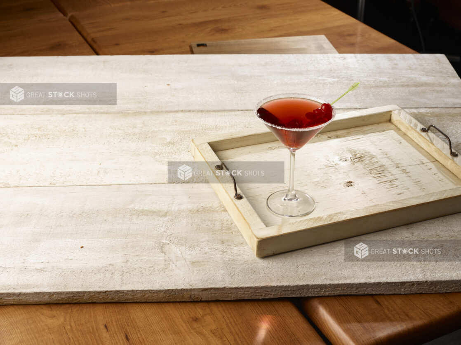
- Measure how far the metal tray handle at (445, 136) and pixel (452, 259) are from each other. (Unit: metres)
- 0.222 m.
- how much further back is pixel (53, 151) compared to the martini glass at (293, 138)
(Unit: metres)
- 0.200 m.
- I want to know how far the glass foot at (291, 204) is from the camera. (Unit: metres)
- 1.037 m.
- If I'm looking through this camera, how far away is the green cocktail pick at (348, 90)? (Unit: metres)
- 1.078 m.
